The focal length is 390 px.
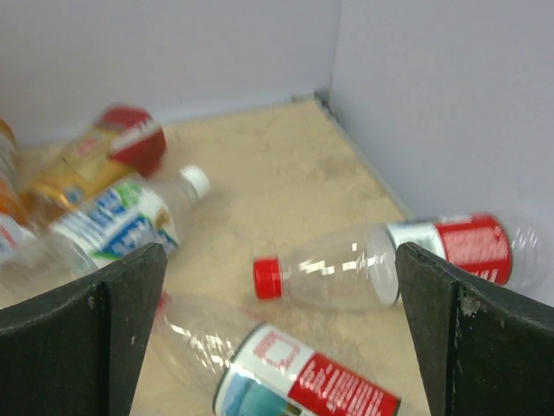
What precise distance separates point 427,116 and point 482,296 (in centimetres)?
33.9

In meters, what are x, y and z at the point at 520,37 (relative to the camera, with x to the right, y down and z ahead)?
(0.175, -0.123, 0.276)

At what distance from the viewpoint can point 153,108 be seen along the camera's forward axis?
511 mm

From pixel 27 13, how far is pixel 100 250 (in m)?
0.292

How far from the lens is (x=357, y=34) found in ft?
1.592

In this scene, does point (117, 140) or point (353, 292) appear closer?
point (353, 292)

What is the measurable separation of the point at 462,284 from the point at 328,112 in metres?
0.475

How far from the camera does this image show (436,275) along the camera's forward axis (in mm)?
111

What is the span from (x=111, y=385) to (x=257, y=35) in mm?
475

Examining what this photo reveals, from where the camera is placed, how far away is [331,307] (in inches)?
11.98

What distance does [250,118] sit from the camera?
524mm

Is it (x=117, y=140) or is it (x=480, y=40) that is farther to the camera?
(x=117, y=140)

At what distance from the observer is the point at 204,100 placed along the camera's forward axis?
20.85 inches

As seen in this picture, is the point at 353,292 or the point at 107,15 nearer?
the point at 353,292

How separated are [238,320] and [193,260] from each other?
11.3cm

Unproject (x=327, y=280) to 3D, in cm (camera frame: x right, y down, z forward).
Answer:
(3.9, 5.6, 29.7)

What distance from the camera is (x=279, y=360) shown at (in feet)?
0.716

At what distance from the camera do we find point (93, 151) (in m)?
0.358

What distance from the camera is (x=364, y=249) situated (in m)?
0.299

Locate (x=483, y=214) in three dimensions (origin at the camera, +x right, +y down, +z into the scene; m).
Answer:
(0.164, 0.005, 0.305)

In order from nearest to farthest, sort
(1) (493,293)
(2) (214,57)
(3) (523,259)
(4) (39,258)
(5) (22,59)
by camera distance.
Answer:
1. (1) (493,293)
2. (4) (39,258)
3. (3) (523,259)
4. (5) (22,59)
5. (2) (214,57)

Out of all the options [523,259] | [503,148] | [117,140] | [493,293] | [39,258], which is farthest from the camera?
[117,140]

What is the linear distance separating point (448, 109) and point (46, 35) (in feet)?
1.386
